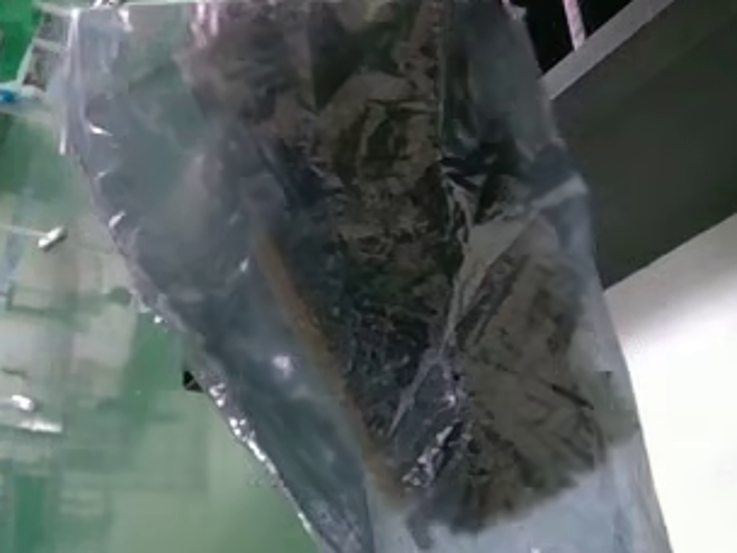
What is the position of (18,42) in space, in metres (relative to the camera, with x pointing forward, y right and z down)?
(4.886, -1.809, -1.207)

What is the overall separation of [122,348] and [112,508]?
69.9cm

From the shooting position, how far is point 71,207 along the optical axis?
529.2cm

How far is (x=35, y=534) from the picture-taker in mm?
4911

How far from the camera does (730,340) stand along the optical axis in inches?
18.28

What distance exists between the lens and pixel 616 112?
0.392 metres

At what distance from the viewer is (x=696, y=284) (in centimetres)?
48.8

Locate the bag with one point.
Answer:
(386,270)

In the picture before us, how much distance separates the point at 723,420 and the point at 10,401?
6.020 meters

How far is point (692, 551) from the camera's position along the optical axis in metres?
0.457

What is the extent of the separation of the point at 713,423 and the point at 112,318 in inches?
162.19

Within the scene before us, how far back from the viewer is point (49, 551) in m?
4.626

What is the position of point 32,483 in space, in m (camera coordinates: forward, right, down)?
(5.153, -1.837, 1.134)

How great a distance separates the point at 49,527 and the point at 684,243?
4.737 m

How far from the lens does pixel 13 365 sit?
19.916 ft
